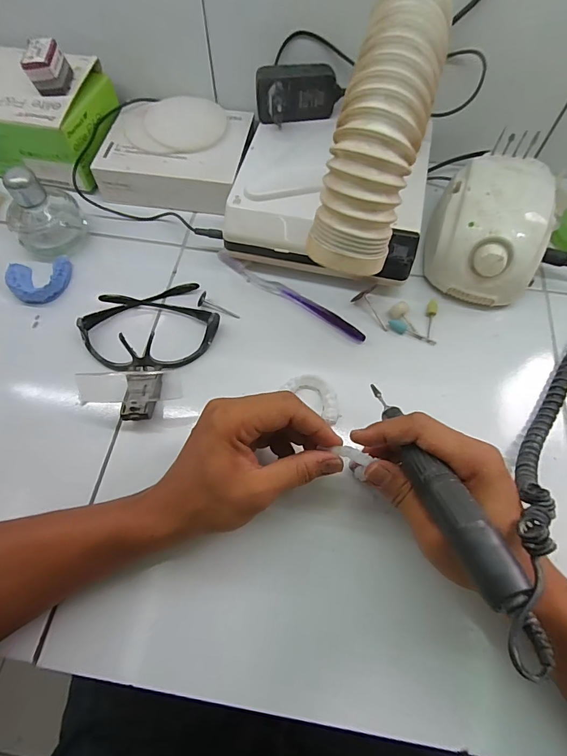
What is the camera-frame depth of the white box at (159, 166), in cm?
48.0
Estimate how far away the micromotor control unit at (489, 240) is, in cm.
41.0
